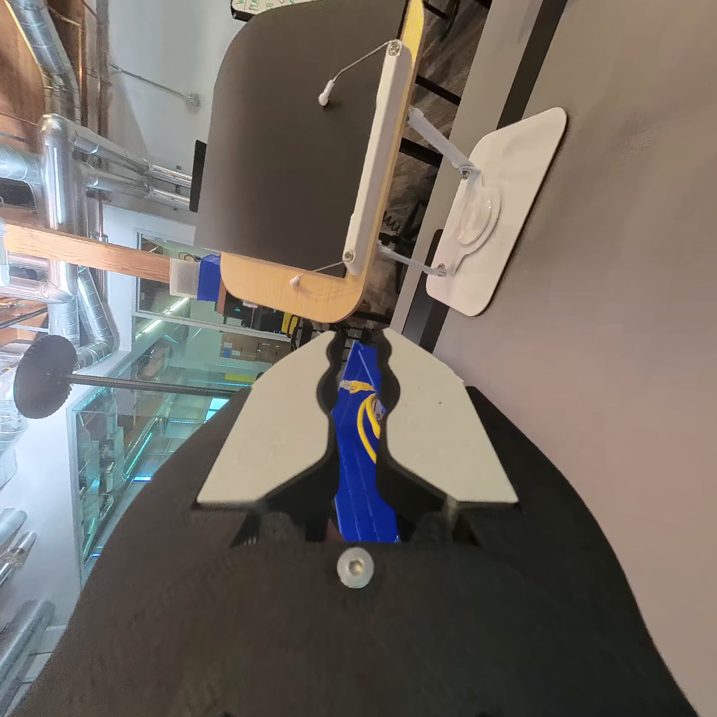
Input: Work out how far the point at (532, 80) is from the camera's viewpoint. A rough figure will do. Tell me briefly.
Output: Approximately 35 cm.
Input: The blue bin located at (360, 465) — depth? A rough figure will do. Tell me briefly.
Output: The depth is 54 cm.
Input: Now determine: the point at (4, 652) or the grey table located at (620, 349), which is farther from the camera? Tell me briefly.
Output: My answer is the point at (4, 652).
